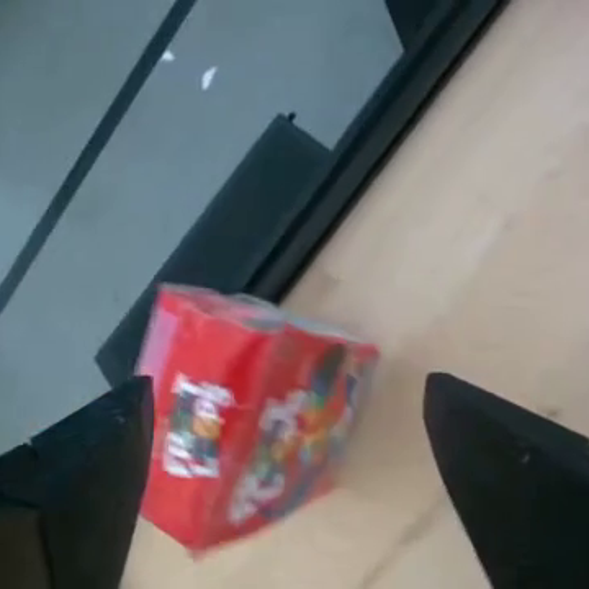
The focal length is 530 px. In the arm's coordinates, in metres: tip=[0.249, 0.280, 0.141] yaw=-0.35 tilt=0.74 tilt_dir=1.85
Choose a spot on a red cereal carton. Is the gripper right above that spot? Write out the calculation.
Red cereal carton: pixel (259, 373)
Where the gripper would land: (415, 407)
Offset right in the picture ≈ -0.018 m
Offset up in the picture ≈ 0.006 m
Picture right, in the arm's axes = (cos(yaw), sin(yaw)) = (cos(-0.35), sin(-0.35)) = (0.939, -0.343)
Picture up, in the arm's axes = (-sin(yaw), cos(yaw)) = (0.343, 0.939)
Move = offset right × picture right + offset up × picture up = -0.018 × (0.939, -0.343) + 0.006 × (0.343, 0.939) = (-0.015, 0.012) m
Target = tip + move = (0.249, 0.280) + (-0.015, 0.012) = (0.234, 0.292) m
Length of the move = √((-0.015)² + 0.012²) = 0.019 m
Lined up (within 0.02 m)? 0.019 < 0.02, so yes
